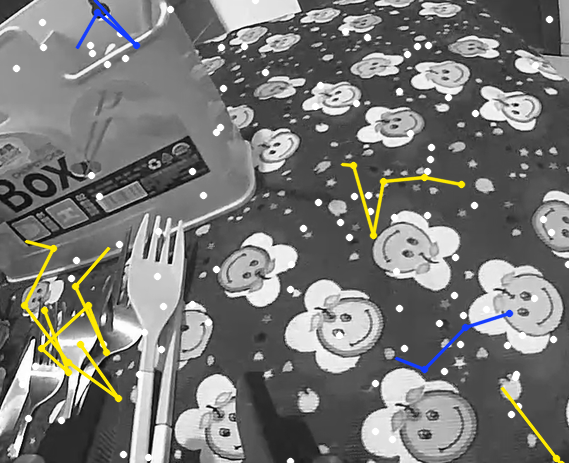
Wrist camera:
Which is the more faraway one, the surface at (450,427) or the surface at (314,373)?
The surface at (314,373).
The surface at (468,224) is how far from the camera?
Approximately 18.0 cm.
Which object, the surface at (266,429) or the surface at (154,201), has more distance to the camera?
The surface at (154,201).
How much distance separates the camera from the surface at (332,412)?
Approximately 14.5 cm.
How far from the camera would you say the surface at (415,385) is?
Approximately 14.2 cm.
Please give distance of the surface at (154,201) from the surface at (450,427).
Approximately 17.7 cm.
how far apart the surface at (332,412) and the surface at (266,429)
Approximately 6.1 cm.
